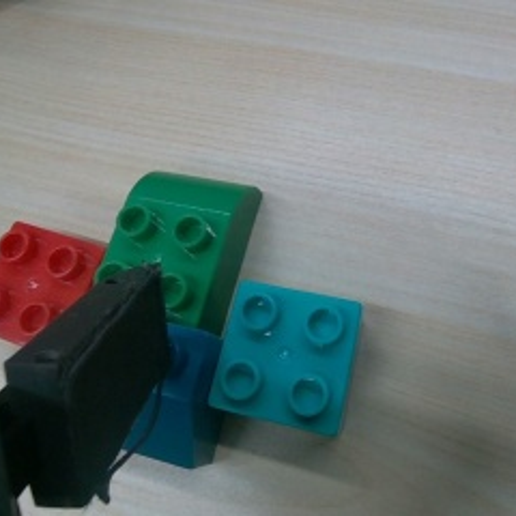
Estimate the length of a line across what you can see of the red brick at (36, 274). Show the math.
Real size ~ 3.1 cm
Edges: (9, 341), (53, 234)
Size in pixels = sqrt((53 - 9)**2 + (341 - 234)**2) = 116 px
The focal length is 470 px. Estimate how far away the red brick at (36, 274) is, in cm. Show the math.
Distance from the camera = focal length * real size / size in pixels = 470 * 3.1 / 116 = 12.6 cm
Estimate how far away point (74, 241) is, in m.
0.130
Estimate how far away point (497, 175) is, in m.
0.141
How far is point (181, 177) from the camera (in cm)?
14.0
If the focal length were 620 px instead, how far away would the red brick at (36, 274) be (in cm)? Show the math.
Distance from the camera = focal length * real size / size in pixels = 620 * 3.1 / 116 = 16.6 cm
